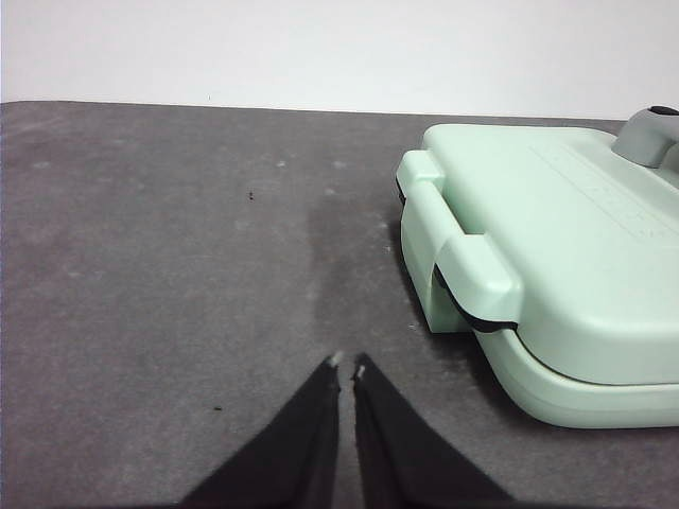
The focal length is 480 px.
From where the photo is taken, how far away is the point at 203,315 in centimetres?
30.8

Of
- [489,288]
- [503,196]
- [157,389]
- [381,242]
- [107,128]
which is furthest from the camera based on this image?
[107,128]

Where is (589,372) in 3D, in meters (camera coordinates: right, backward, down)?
(0.102, -0.205, 0.050)

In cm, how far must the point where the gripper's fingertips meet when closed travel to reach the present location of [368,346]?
17.5

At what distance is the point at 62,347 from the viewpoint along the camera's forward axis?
0.911ft

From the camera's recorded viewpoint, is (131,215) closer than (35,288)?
No

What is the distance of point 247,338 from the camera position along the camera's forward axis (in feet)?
0.962

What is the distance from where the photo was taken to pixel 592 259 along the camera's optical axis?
9.06 inches

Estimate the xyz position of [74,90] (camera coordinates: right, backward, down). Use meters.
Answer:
(-0.361, -0.641, -0.218)

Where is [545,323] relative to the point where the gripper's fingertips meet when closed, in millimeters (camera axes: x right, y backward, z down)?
(85, -86, 0)

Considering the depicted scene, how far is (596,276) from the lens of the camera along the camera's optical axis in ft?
0.717

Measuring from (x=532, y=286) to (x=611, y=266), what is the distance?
0.041 meters

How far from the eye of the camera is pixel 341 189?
0.480 meters

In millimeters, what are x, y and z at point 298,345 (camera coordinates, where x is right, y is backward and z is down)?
(-30, -292, 55)

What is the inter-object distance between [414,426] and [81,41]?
2.289 ft

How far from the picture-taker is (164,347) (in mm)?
283

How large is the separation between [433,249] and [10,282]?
0.915 ft

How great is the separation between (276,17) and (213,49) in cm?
9.2

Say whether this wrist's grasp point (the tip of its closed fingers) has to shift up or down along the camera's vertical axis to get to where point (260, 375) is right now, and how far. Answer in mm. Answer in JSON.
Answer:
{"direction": "down", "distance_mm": 38}

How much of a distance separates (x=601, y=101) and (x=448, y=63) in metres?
0.255

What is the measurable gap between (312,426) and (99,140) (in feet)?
1.819

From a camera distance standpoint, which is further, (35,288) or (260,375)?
(35,288)

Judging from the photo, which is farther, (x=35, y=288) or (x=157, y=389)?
(x=35, y=288)

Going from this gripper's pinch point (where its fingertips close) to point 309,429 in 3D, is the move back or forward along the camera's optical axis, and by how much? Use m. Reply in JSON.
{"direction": "back", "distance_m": 0.039}

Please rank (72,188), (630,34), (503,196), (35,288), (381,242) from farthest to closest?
(630,34), (72,188), (381,242), (35,288), (503,196)

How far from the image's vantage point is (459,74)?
0.693 m

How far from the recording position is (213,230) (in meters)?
0.396
